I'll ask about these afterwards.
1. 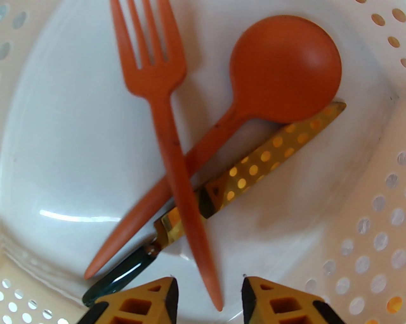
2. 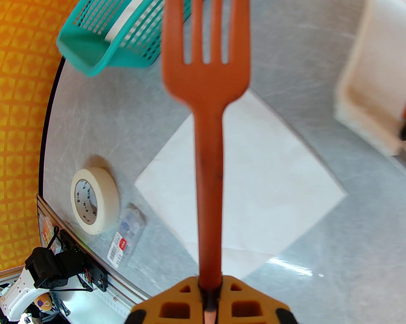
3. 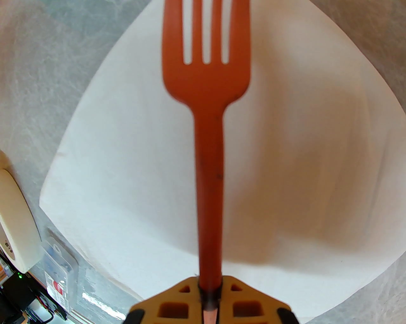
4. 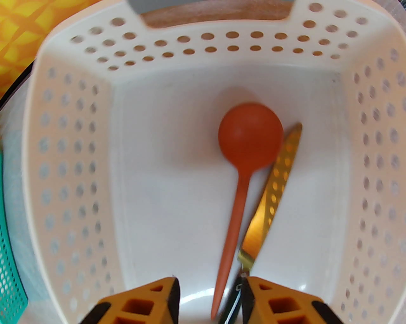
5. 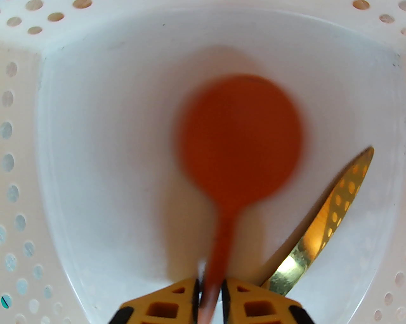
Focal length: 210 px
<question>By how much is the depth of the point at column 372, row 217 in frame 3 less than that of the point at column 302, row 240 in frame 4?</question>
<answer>62 mm</answer>
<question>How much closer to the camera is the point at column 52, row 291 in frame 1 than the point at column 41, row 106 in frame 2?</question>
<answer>347 mm</answer>
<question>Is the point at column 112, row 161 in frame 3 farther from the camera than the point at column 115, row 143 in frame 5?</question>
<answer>yes</answer>
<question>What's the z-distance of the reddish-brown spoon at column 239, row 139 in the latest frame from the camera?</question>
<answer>64 mm</answer>
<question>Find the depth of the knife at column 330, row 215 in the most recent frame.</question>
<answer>74 mm</answer>
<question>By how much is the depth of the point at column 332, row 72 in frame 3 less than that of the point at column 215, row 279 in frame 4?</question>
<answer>86 mm</answer>
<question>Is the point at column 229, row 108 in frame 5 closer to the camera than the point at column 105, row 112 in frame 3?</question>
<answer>yes</answer>
